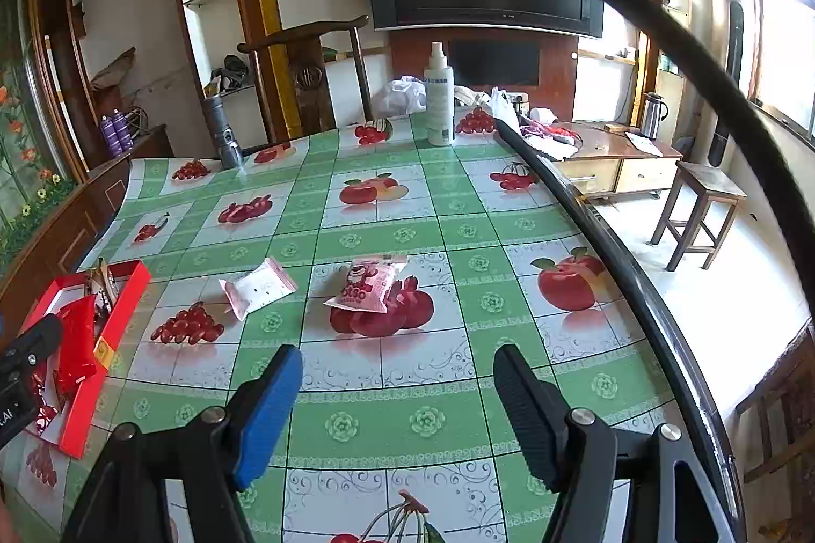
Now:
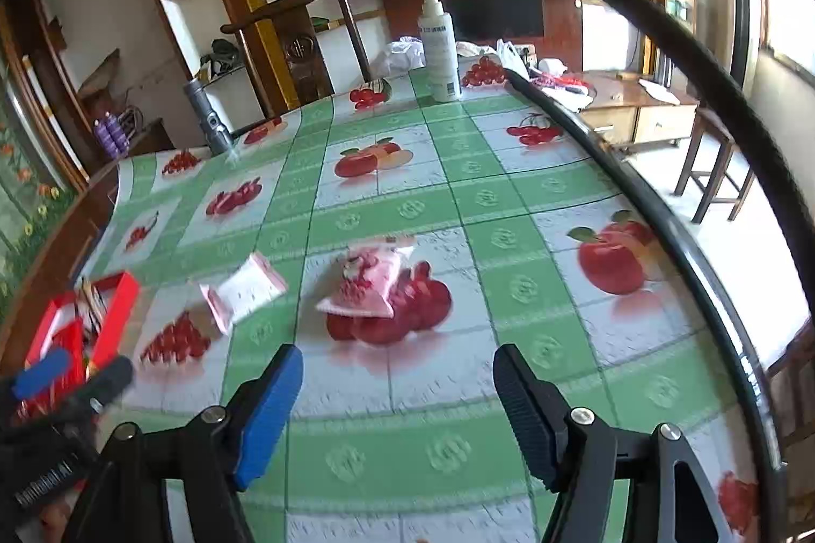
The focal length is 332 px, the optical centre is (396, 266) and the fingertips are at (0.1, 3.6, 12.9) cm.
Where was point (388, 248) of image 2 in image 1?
[385, 263]
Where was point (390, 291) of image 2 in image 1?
[385, 295]
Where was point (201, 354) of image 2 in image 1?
[214, 338]
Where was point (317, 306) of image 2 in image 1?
[324, 302]
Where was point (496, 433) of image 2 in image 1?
[466, 407]
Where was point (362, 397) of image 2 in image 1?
[357, 376]
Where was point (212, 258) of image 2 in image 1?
[226, 259]
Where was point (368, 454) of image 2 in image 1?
[360, 420]
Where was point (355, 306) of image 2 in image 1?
[356, 304]
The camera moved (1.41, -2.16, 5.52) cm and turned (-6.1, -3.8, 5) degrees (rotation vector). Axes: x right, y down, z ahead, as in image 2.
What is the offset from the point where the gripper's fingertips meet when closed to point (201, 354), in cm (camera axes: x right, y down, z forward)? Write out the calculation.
Same point in image 1: (214, 338)
Lens distortion: too large to triangulate
Depth by eye ≈ 22.9 cm
Right of the camera ≈ -15.9 cm
Down from the camera ≈ 7.2 cm
From the fingertips = (right, down, depth) − fingertips = (-15.9, 7.2, 22.9) − (0.1, 3.6, 12.9) = (-16.0, 3.6, 10.0) cm
Would the fingertips close on that exact spot? no
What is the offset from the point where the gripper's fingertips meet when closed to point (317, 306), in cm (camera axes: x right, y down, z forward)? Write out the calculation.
Same point in image 1: (324, 302)
Lens distortion: small
With the camera's turn undone = (324, 302) rotated by (6.1, 3.8, -5) degrees = (349, 271)
Disparity in y = 271 − 306 = -35 px
Pixels from centre = 271 − 266 = 5 px
Depth = (focal length × move down − pixels from centre × move ahead) ÷ disparity = (332 × (-2.16) − 5 × 5.52) ÷ (-35) = (-717.12 − 27.6) ÷ (-35) = -744.72 ÷ (-35) = 21.3 cm
Right of the camera = (x − centre x) × depth ÷ focal length = (317 − 396) × 21.3 ÷ 332 = -5.1 cm
Down from the camera = (y − centre y) × depth ÷ focal length = (306 − 266) × 21.3 ÷ 332 = 2.6 cm
From the fingertips = (right, down, depth) − fingertips = (-5.1, 2.6, 21.3) − (0.1, 3.6, 12.9) = (-5.2, -1.0, 8.4) cm
Would the fingertips close on that exact spot? no
